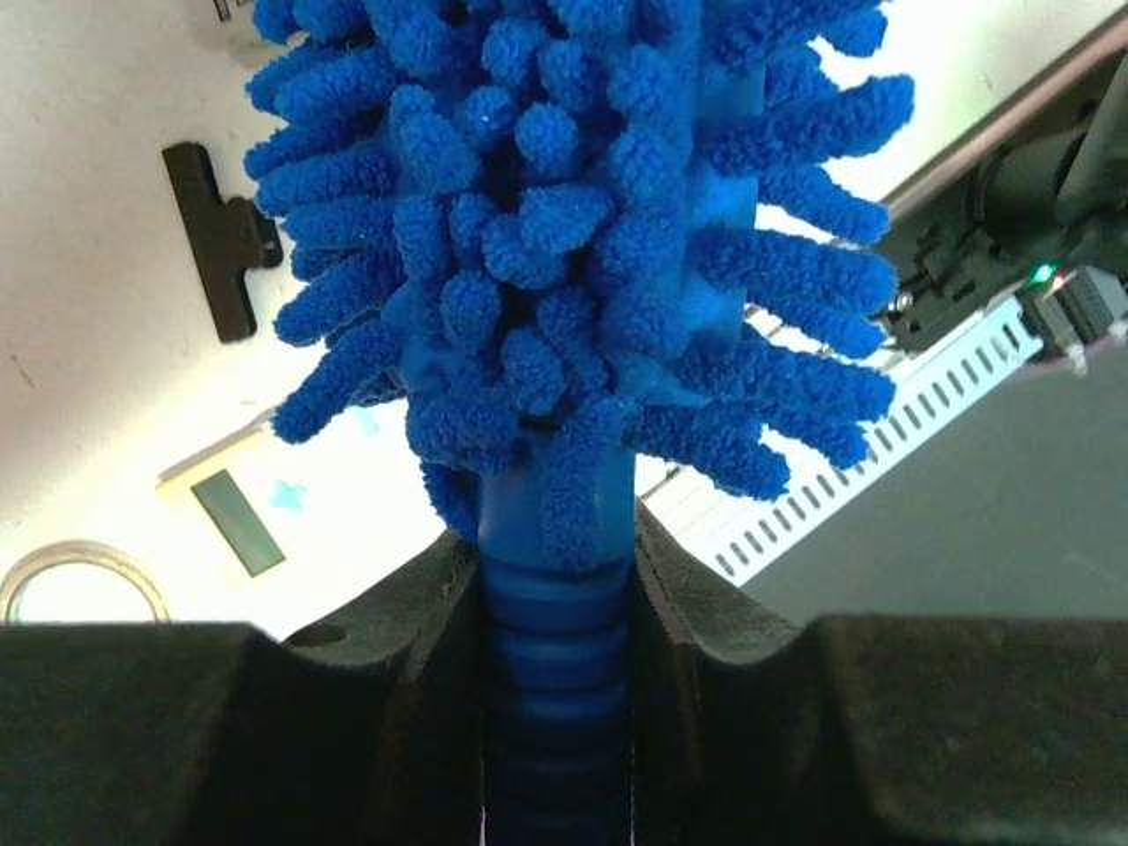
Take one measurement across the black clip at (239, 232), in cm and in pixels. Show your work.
Physical span ≈ 4.3 cm
Edge pixels: (192, 247), (271, 223)
Apparent span = √((271 - 192)² + (247 - 223)²) = 83 px
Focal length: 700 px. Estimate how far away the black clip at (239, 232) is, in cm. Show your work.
Distance = focal length × physical span / apparent span = 700 × 4.3 / 83 = 36.3 cm
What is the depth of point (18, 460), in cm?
36.7
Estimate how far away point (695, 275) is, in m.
0.09
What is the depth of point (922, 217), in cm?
38.6
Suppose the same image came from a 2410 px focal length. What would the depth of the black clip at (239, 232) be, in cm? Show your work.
Distance = focal length × physical span / apparent span = 2410 × 4.3 / 83 = 124.9 cm
